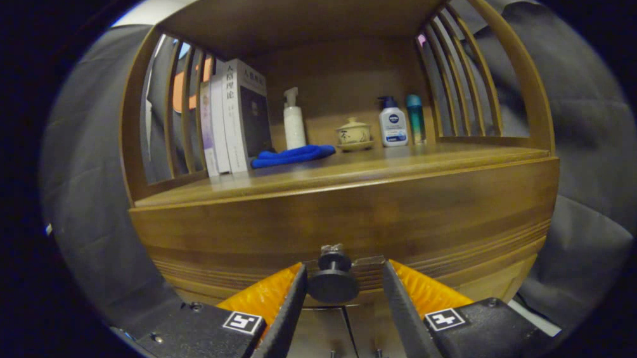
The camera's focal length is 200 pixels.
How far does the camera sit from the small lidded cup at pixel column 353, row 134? 18.5 inches.
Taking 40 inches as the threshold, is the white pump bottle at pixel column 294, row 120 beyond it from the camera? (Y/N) N.
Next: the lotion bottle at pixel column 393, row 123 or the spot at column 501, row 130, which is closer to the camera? The spot at column 501, row 130.
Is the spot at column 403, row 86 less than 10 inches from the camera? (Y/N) N.
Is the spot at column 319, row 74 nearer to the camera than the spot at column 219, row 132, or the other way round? The spot at column 219, row 132.
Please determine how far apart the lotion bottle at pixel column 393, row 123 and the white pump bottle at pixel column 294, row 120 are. 9.8 inches.
